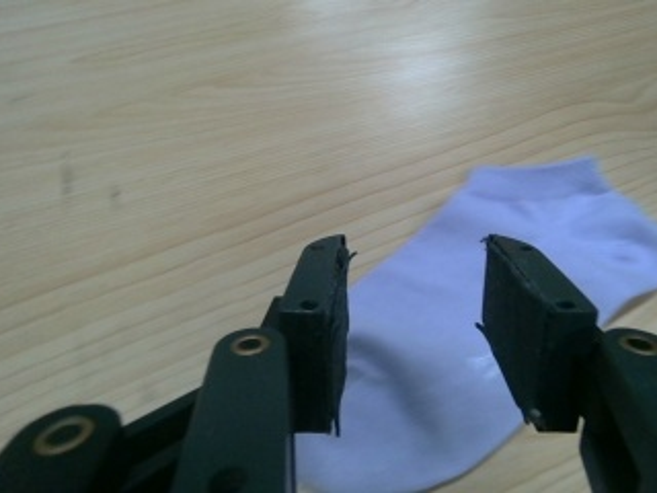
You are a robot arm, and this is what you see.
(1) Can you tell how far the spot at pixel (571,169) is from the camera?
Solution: 21.3 cm
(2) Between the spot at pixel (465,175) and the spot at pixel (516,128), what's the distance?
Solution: 5.0 cm
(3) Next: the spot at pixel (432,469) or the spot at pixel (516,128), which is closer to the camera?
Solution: the spot at pixel (432,469)
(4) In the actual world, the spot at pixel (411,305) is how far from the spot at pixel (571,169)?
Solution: 11.4 cm
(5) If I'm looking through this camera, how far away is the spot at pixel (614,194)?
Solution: 20.3 cm
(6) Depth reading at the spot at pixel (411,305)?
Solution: 17.7 cm
